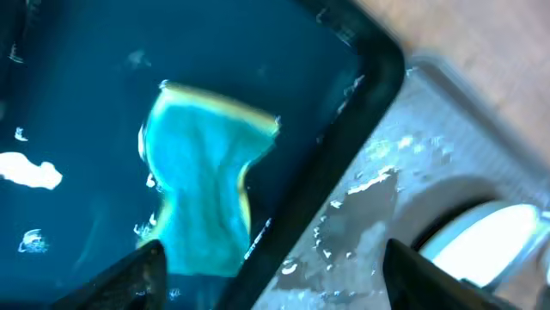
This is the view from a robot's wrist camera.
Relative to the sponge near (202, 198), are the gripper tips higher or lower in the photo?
In the photo, the gripper tips appear lower than the sponge near (202, 198).
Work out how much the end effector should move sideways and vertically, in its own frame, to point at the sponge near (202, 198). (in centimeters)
The in-plane displacement from the gripper axis to the sponge near (202, 198) amounts to 4.2 centimeters to the left and 2.2 centimeters down.
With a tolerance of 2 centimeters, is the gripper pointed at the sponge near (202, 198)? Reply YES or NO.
NO
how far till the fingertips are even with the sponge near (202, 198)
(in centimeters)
The approach depth from the fingertips to the sponge near (202, 198) is about 6.5 centimeters.
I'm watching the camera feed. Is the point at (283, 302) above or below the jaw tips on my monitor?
The point at (283, 302) appears below the jaw tips in the frame.
